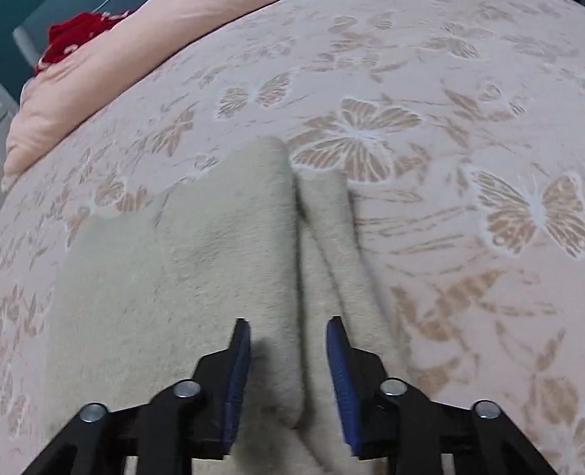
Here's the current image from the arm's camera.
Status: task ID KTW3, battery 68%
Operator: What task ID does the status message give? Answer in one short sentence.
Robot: The task ID is KTW3.
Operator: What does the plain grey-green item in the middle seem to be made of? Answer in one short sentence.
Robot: It seems to be made of soft fabric.
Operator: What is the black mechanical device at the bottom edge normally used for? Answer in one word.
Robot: Gripping
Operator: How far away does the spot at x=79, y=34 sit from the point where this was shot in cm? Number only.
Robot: 88.1
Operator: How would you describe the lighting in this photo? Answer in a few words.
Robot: Soft and fairly even
